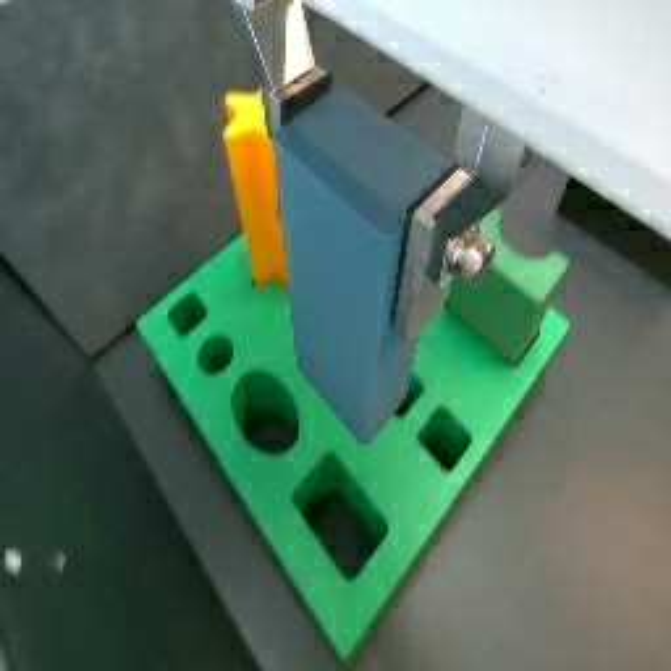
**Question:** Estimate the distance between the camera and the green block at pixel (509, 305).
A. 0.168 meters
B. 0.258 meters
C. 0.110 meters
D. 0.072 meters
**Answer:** B

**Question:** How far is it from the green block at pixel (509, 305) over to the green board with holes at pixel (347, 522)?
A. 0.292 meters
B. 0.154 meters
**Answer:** B

